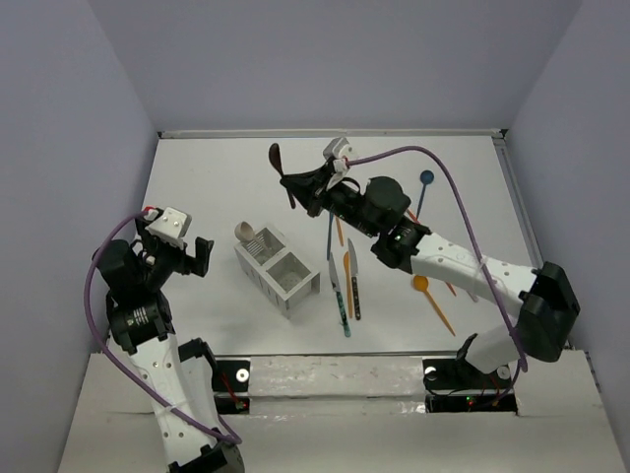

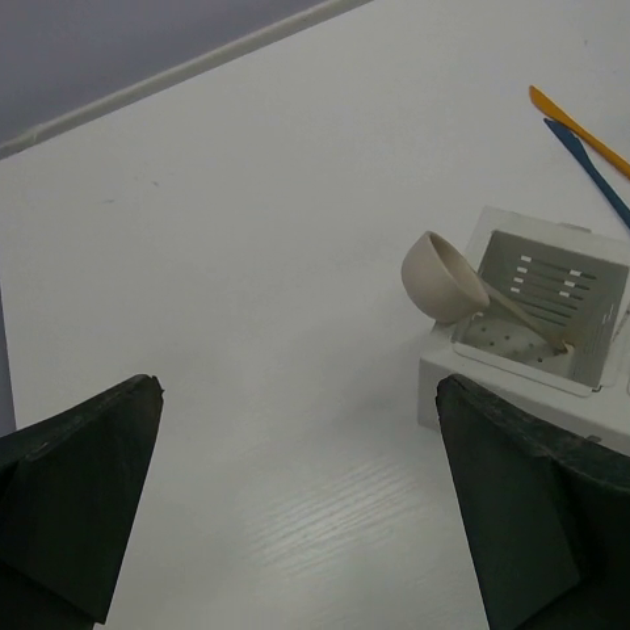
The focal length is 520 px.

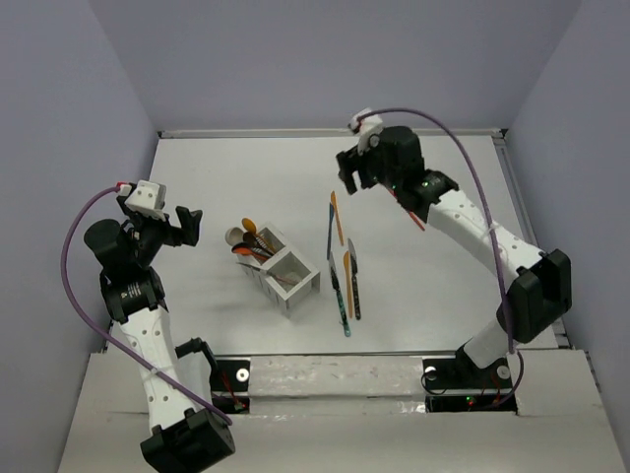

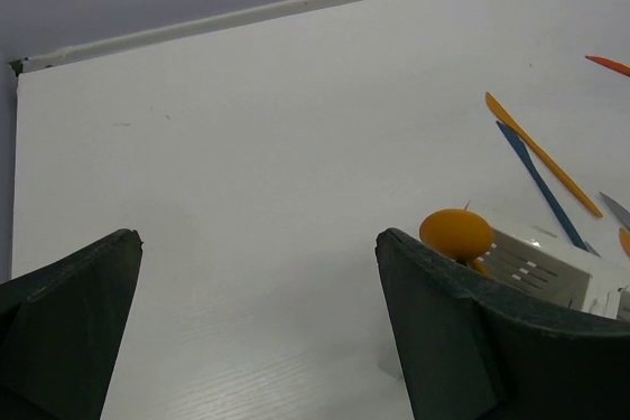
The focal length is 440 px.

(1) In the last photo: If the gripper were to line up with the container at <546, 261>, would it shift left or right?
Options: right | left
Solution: right
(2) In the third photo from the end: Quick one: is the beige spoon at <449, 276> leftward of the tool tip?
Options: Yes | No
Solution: No
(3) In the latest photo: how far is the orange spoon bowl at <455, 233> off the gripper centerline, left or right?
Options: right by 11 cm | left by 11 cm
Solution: right by 11 cm
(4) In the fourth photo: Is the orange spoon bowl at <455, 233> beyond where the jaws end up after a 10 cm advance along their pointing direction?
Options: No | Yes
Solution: No
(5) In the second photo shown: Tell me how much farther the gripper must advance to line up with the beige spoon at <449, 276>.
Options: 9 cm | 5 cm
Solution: 9 cm
